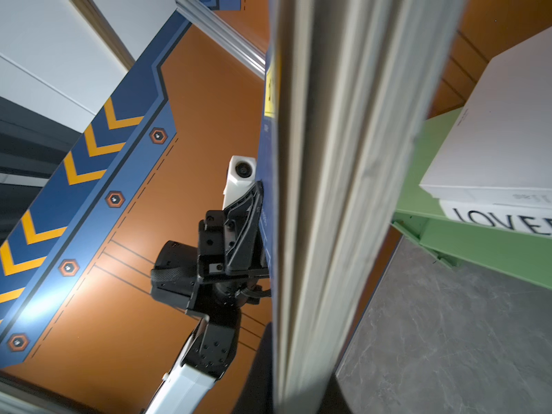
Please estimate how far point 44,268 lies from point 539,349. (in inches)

~41.0 in.

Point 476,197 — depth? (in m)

~0.202 m.

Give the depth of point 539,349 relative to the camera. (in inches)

~13.6 in.

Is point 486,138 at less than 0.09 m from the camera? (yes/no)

No.

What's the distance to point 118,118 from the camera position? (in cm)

~65.1 cm.

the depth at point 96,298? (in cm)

~65.4 cm.

